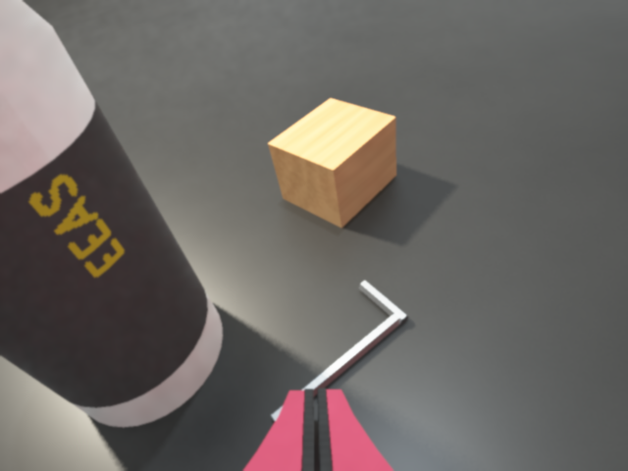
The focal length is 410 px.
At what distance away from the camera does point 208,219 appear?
18.0 cm

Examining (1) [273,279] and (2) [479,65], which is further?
(2) [479,65]

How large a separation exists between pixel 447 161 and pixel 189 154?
0.435 ft

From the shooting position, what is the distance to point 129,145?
23.6 centimetres

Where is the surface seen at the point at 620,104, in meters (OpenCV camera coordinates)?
(0.144, -0.062, 0.192)

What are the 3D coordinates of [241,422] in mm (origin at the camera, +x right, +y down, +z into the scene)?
(-21, 53, 117)

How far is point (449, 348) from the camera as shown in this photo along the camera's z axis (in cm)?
12.2

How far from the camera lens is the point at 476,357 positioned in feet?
0.391

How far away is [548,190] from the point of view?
16.1 centimetres

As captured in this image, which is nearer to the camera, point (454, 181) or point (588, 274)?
point (588, 274)

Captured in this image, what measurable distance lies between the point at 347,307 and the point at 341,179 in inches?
1.84

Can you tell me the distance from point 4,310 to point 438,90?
8.56 inches

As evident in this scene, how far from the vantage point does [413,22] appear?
29.8 centimetres

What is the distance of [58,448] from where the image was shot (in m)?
0.119

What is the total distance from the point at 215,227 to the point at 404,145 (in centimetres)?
9.7

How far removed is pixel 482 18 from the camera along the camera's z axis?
0.285 m

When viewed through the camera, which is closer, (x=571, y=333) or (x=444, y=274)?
(x=571, y=333)
